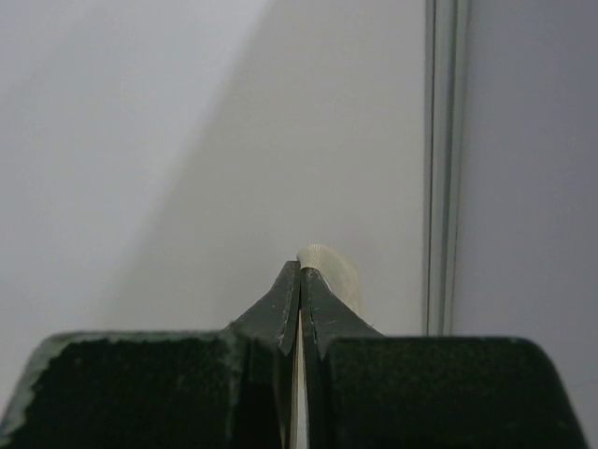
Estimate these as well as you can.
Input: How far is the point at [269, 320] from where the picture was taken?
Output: 3.4 inches
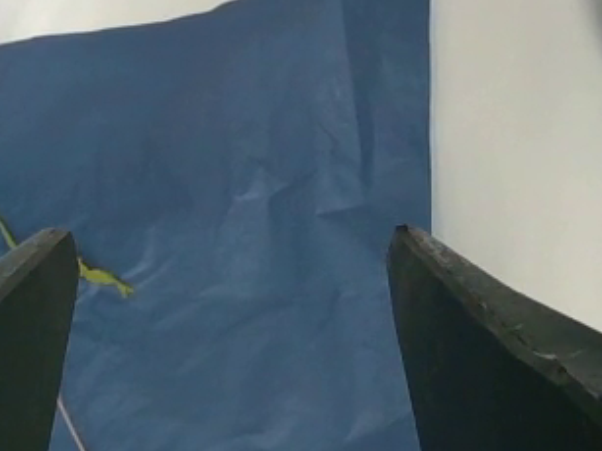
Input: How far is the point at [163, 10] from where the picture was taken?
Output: 27.2 inches
